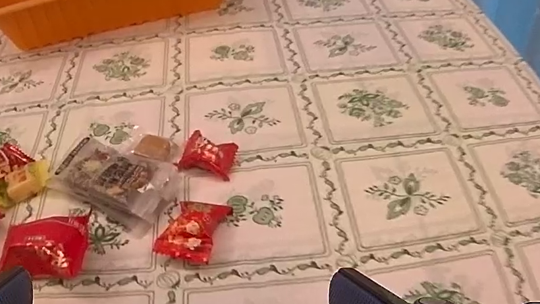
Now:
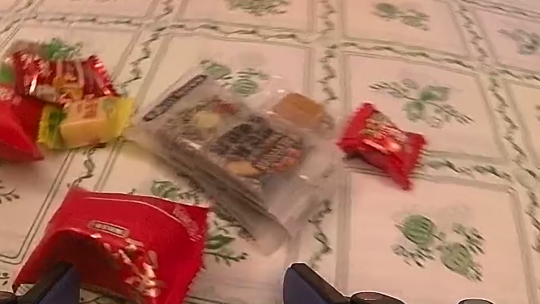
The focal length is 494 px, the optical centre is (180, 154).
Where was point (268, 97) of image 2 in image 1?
[132, 141]
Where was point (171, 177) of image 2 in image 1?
[79, 205]
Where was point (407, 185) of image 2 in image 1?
[226, 177]
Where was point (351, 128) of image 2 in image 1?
[186, 149]
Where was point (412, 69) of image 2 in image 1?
[237, 94]
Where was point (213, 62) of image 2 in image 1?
[97, 124]
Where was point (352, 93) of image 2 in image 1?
[191, 124]
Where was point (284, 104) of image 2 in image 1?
[141, 144]
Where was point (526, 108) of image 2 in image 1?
[328, 100]
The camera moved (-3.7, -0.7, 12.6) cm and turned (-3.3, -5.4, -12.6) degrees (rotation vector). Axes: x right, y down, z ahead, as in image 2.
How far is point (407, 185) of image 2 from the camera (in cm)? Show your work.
Same point in image 1: (226, 177)
Lens distortion: too large to triangulate
Depth ≈ 19.1 cm
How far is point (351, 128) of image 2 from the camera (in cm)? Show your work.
Same point in image 1: (186, 149)
Lens distortion: too large to triangulate
Depth ≈ 20.6 cm
